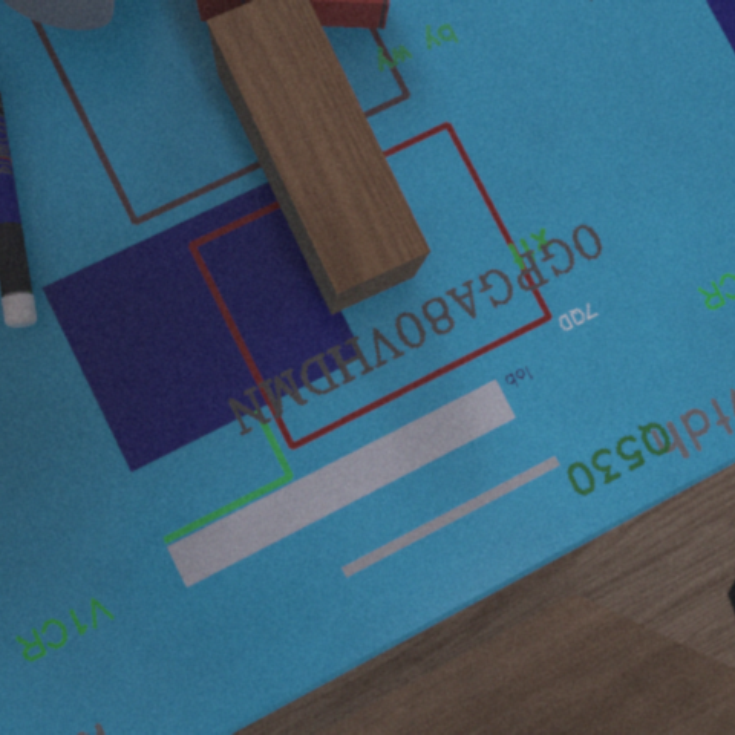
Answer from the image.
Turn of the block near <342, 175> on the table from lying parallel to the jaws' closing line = 63°
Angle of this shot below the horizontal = 82°
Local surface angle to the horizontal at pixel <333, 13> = 90°
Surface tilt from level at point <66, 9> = 90°
